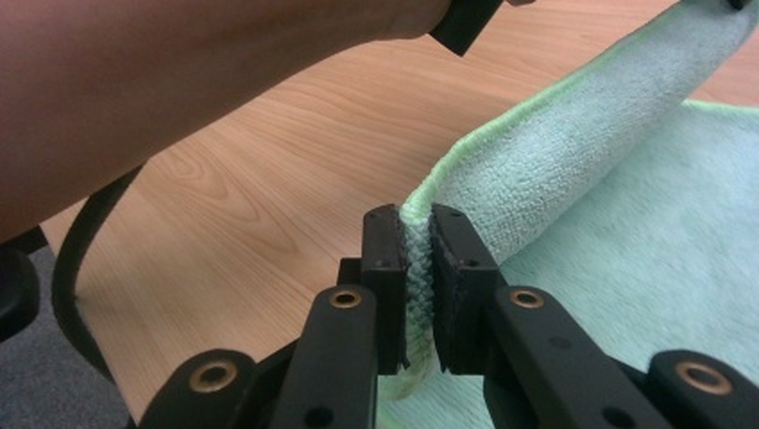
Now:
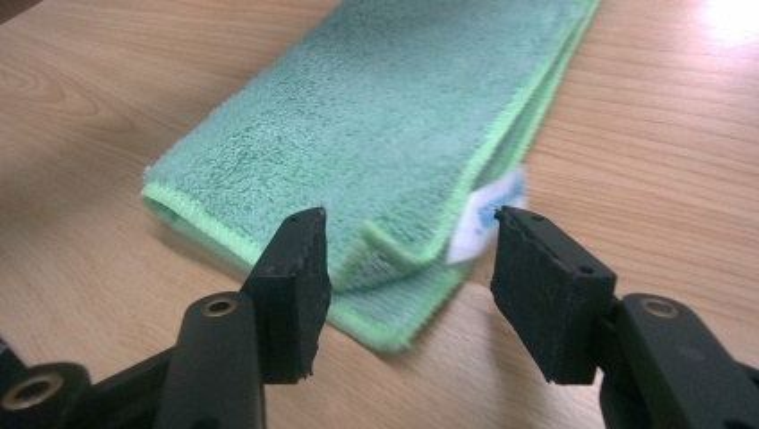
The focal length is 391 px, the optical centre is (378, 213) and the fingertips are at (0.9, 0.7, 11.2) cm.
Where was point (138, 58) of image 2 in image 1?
[296, 162]
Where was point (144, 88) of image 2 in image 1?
[303, 201]
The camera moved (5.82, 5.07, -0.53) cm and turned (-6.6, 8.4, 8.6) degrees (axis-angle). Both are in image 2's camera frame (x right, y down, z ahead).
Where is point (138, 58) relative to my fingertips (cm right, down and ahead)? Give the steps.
Same point in image 1: (296, 162)
Lens distortion: small
Without the rotation = (296, 162) rotated by (6.6, -8.4, -8.6) degrees = (221, 130)
Disparity in x = 221 - 138 = 83 px
Pixels from centre = 221 - 378 = -157 px
Depth = (focal length * move right - pixels from centre * move ahead) / disparity = (391 * 5.82 - (-157) * (-0.53)) / 83 = (2275.62 - 83.21) / 83 = 2192.41 / 83 = 26.4 cm
Right of the camera ~ -16.4 cm
Down from the camera ~ -10.7 cm
From the fingertips = (right, down, depth) - fingertips = (-16.4, -10.7, 26.4) - (0.9, 0.7, 11.2) = (-17.3, -11.4, 15.2) cm
Between the fingers? no
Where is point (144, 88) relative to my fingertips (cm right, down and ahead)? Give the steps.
Same point in image 1: (303, 201)
Lens distortion: small
Without the rotation = (303, 201) rotated by (6.6, -8.4, -8.6) degrees = (236, 171)
Disparity in x = 236 - 144 = 92 px
Pixels from centre = 236 - 378 = -142 px
Depth = (focal length * move right - pixels from centre * move ahead) / disparity = (391 * 5.82 - (-142) * (-0.53)) / 92 = (2275.62 - 75.26) / 92 = 2200.36 / 92 = 23.9 cm
Right of the camera ~ -14.5 cm
Down from the camera ~ -7.8 cm
From the fingertips = (right, down, depth) - fingertips = (-14.5, -7.8, 23.9) - (0.9, 0.7, 11.2) = (-15.4, -8.5, 12.7) cm
Between the fingers? no
